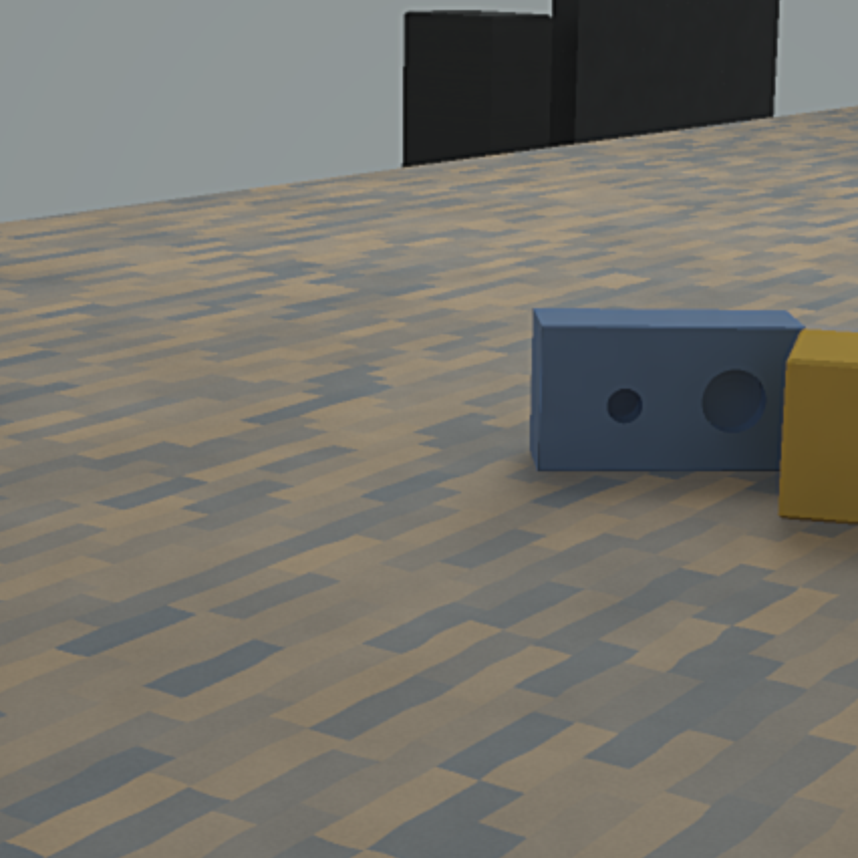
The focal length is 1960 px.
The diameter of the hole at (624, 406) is 0.9 cm.
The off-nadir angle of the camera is 76°.
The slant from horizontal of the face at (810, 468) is 90°.
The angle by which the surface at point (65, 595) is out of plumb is 90°.
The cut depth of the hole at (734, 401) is 0.6 cm.
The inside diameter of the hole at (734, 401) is 1.6 cm.
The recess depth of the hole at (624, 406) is 0.8 cm.
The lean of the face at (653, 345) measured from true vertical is 0°.
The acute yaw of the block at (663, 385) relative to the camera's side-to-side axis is 2°.
